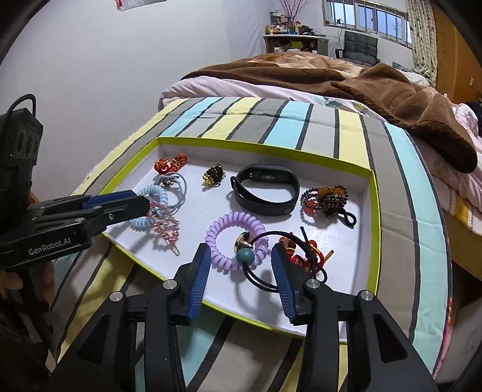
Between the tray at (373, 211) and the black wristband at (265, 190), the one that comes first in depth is the tray.
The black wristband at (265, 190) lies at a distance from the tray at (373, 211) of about 10.7 cm.
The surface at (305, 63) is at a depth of 72.1 cm.
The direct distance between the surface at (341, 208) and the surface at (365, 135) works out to 18.2 cm.
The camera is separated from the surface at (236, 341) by 10.5 cm.
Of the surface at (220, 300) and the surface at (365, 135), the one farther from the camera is the surface at (365, 135).
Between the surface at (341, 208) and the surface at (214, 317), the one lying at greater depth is the surface at (341, 208).
